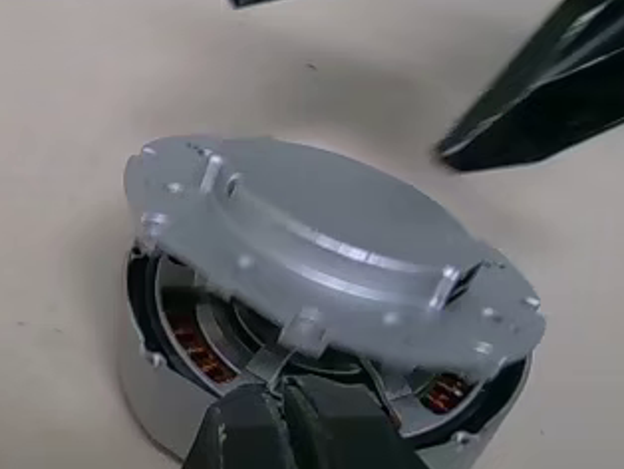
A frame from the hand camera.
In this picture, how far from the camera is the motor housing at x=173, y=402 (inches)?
5.1 inches.
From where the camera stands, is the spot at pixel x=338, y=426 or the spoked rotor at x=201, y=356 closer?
The spot at pixel x=338, y=426.
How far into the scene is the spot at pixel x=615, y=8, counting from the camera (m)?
0.126 meters.
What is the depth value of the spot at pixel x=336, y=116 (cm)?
22.7 centimeters.
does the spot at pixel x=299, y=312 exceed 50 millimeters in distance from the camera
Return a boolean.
True
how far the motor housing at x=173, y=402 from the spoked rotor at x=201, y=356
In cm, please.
0.9 centimeters.
